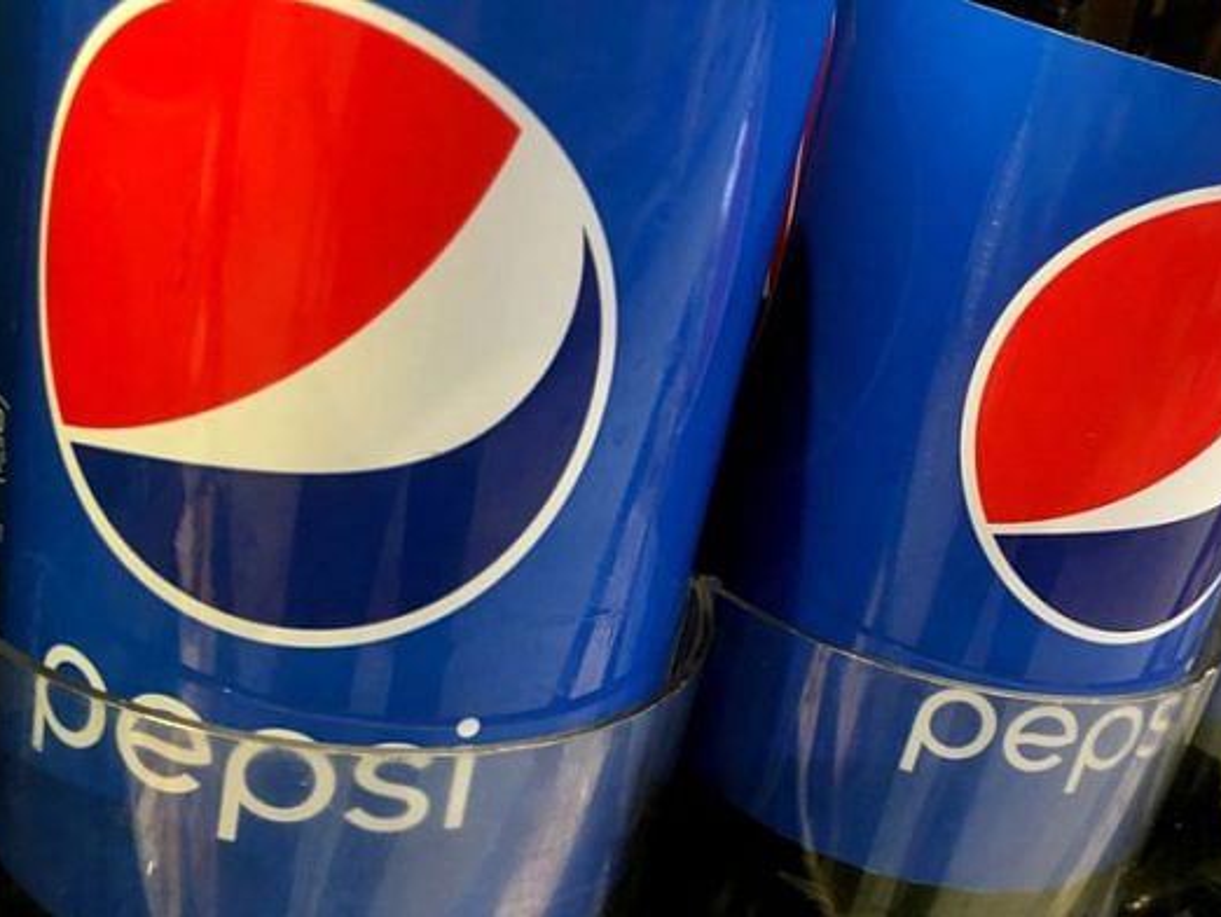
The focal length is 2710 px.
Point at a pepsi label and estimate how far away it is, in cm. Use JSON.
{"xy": [932, 763], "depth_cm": 48.7}
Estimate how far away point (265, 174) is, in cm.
38.3
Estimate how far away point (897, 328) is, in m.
0.464
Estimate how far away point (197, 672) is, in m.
0.411
